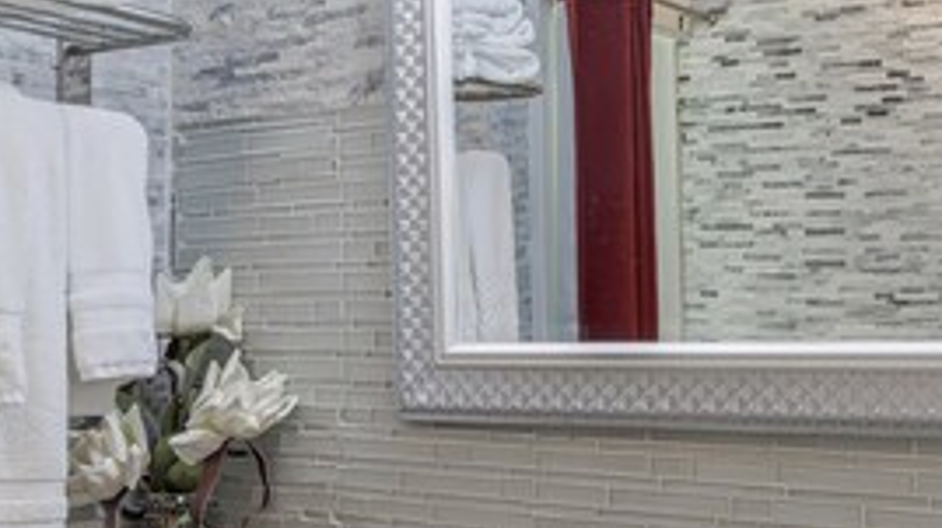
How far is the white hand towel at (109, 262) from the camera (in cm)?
160.9
